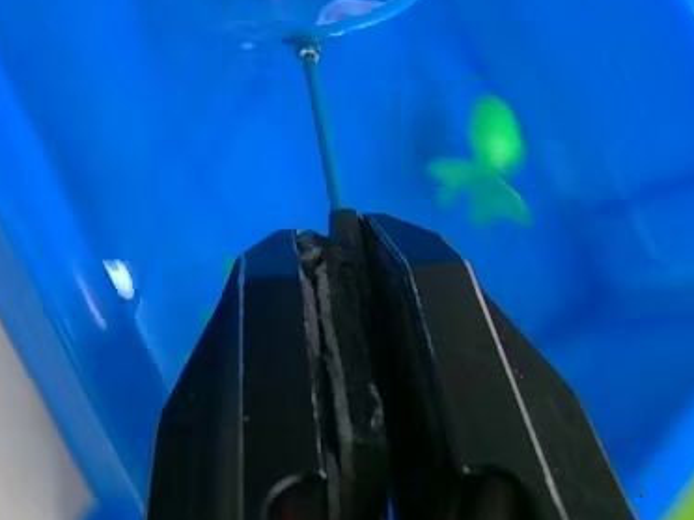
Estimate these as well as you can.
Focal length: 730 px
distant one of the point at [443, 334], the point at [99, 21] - the point at [99, 21]
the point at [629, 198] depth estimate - 241mm
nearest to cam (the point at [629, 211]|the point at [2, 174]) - the point at [2, 174]
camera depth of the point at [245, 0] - 184mm
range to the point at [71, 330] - 104mm
